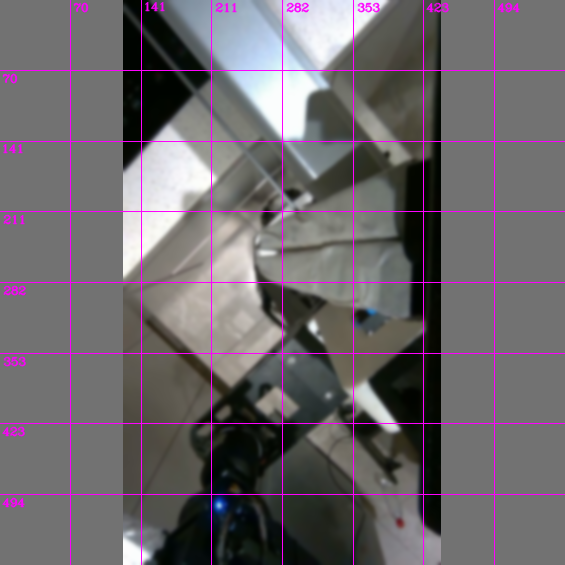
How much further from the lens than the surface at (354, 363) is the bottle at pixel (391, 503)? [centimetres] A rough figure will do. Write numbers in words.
one hundred twenty-four centimetres
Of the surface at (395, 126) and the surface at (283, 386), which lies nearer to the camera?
the surface at (283, 386)
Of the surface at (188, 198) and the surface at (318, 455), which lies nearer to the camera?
the surface at (188, 198)
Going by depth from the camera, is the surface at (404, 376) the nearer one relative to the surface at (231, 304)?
yes
